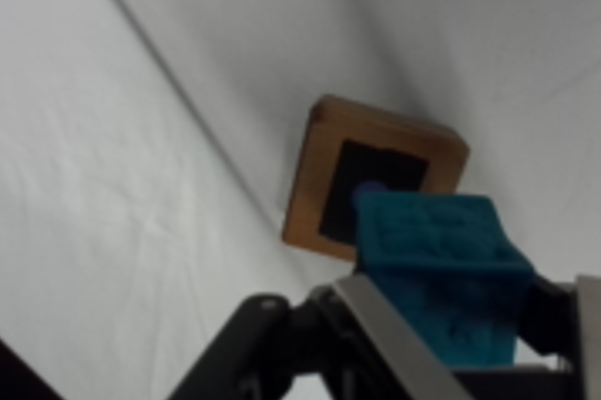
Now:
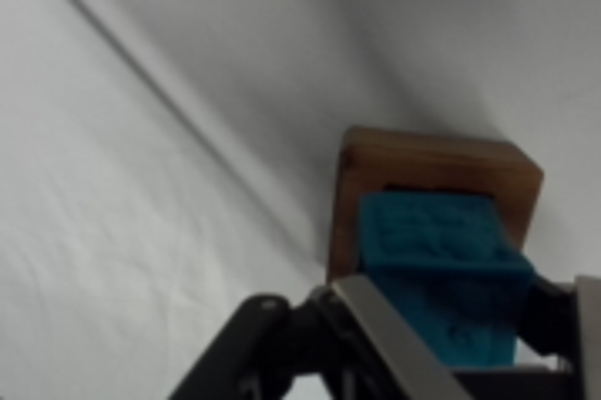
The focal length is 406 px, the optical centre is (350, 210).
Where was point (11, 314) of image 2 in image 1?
out of view
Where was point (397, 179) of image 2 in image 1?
[354, 136]
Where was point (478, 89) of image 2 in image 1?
[431, 79]
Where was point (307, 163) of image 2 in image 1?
[284, 119]
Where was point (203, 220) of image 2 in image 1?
[186, 157]
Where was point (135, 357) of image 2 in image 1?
[102, 278]
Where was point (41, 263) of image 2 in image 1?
[31, 177]
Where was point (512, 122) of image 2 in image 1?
[454, 111]
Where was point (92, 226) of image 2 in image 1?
[85, 149]
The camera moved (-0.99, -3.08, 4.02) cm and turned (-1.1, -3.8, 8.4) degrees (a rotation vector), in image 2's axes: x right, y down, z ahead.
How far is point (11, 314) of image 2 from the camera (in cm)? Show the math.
Match in image 1: out of view, so can't triangulate
Estimated depth ≈ 27.3 cm
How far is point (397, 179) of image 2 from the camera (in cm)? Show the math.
Match in image 1: (354, 136)
Lens distortion: small
Corrected for the turn = (354, 136) rotated by (1.1, 3.8, -8.4) degrees = (369, 126)
Parallax in y = 126 - 179 = -53 px
Pixels from centre = 126 - 210 = -84 px
Depth = (focal length × move down - pixels from centre × move ahead) / parallax = (406 × (-3.08) - (-84) × 4.02) / (-53) = (-1250.48 - (-337.68)) / (-53) = -912.8 / (-53) = 17.2 cm
